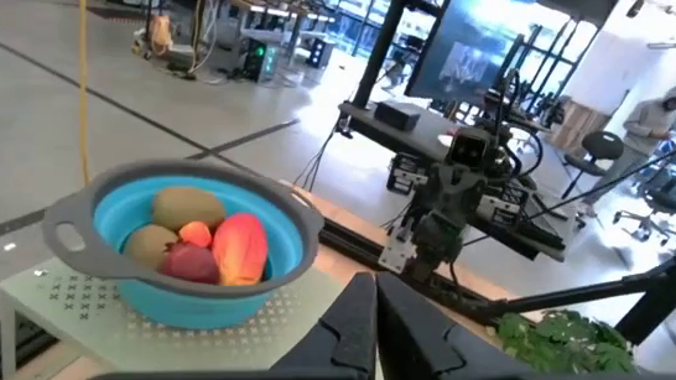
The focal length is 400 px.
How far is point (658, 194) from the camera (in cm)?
451.4
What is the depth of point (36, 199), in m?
1.875
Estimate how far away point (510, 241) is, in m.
1.094
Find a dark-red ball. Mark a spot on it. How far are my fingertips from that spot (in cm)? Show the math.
Where the fingertips would meet: at (372, 285), depth ≈ 11.0 cm
Dark-red ball: at (190, 261), depth ≈ 30.2 cm
Ahead = object depth - fingertip depth = 30.2 - 11.0 = 19.2 cm
Right of the fingertips ≈ -11.9 cm
Down from the fingertips ≈ 1.6 cm
Distance = sqrt(ahead^2 + right^2 + down^2) = sqrt(19.2^2 + (-11.9)^2 + 1.6^2) = 22.6 cm
